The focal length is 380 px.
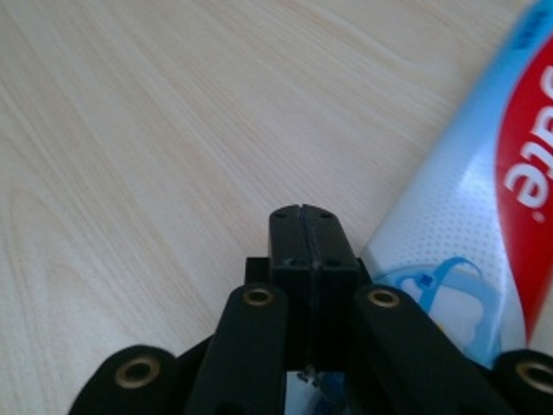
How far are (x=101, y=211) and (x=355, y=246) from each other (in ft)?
0.307

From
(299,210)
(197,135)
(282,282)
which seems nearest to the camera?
(282,282)

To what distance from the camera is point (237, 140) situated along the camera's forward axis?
149 millimetres

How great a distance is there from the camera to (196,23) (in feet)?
0.613

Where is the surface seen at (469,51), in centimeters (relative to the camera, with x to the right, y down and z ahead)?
(8.1, -6.6, 16.0)

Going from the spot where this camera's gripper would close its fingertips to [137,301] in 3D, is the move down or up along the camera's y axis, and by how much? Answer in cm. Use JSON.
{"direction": "down", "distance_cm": 2.4}

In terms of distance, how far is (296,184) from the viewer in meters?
0.137

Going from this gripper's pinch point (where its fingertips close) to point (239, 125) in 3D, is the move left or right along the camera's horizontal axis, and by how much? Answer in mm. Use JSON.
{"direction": "left", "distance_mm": 20}

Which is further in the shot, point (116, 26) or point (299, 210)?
point (116, 26)

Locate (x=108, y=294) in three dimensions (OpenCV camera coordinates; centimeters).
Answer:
(-5.6, 2.9, 12.4)

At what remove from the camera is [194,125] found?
0.155m

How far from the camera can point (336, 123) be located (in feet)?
0.487

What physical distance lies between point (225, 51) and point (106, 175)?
80mm

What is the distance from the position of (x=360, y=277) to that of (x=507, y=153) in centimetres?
6.7

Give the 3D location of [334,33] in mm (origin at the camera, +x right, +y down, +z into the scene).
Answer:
(26, -80, 173)

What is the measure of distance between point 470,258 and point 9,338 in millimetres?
142

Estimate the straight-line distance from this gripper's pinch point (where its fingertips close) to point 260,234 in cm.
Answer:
1.9

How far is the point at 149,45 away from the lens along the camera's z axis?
0.598 feet

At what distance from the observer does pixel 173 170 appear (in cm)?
14.5

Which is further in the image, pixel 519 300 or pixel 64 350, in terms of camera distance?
pixel 64 350

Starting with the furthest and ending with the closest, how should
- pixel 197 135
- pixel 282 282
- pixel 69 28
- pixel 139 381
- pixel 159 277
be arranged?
pixel 69 28 > pixel 197 135 > pixel 159 277 > pixel 282 282 > pixel 139 381

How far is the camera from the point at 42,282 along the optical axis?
128 millimetres

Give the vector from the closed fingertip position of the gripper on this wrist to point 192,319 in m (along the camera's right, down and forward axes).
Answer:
(-0.031, 0.029, 0.005)

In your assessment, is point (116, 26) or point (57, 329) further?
point (116, 26)

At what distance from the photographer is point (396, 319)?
6.4 cm

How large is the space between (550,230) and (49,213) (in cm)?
16.6

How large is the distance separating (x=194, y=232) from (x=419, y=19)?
13.8 centimetres
